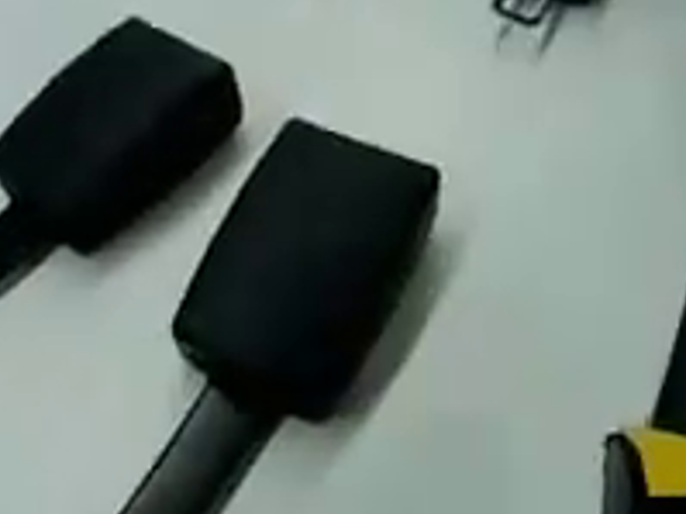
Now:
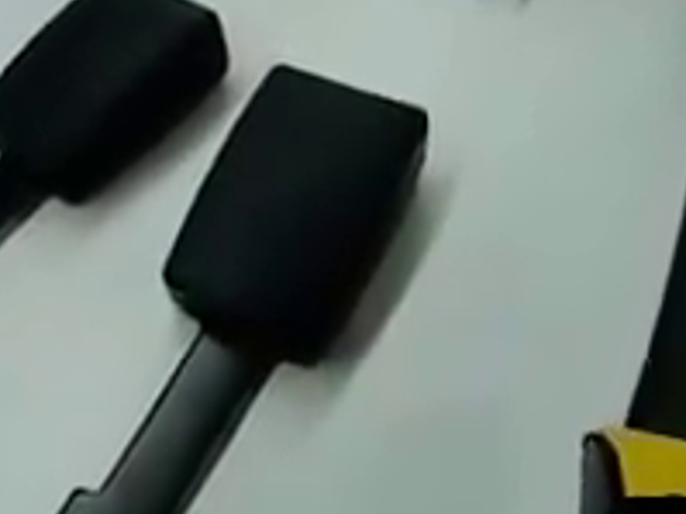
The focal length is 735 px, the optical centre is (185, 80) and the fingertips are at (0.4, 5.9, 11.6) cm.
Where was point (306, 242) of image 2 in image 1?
[316, 298]
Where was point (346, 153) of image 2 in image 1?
[357, 209]
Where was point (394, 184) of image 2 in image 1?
[405, 240]
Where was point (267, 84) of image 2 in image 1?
[280, 138]
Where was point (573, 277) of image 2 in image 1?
[581, 334]
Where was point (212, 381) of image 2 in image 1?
[217, 434]
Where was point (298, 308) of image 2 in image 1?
[306, 363]
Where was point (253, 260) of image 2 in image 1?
[263, 314]
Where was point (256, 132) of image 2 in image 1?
[269, 187]
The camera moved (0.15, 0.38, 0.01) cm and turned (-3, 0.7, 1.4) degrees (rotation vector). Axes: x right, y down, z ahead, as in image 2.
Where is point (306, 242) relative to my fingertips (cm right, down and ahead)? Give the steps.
Match in image 1: (316, 298)
Lens distortion: too large to triangulate
Depth by eye ≈ 18.0 cm
Right of the camera = (x - centre x) · depth / focal length = (306 - 185) · 18.0 / 735 = 3.0 cm
Down from the camera = (y - centre y) · depth / focal length = (242 - 80) · 18.0 / 735 = 4.0 cm
Offset = (right, down, depth) - fingertips = (3.0, 4.0, 18.0) - (0.4, 5.9, 11.6) = (2.6, -1.9, 6.4) cm
Would closing now pinch that exact spot? no
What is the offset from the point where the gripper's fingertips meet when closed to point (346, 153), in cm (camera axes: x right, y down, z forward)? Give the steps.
Match in image 1: (357, 209)
Lens distortion: too large to triangulate
Depth by eye ≈ 19.3 cm
Right of the camera = (x - centre x) · depth / focal length = (346 - 185) · 19.3 / 735 = 4.2 cm
Down from the camera = (y - centre y) · depth / focal length = (153 - 80) · 19.3 / 735 = 1.9 cm
Offset = (right, down, depth) - fingertips = (4.2, 1.9, 19.3) - (0.4, 5.9, 11.6) = (3.8, -4.0, 7.7) cm
Would closing now pinch that exact spot? no
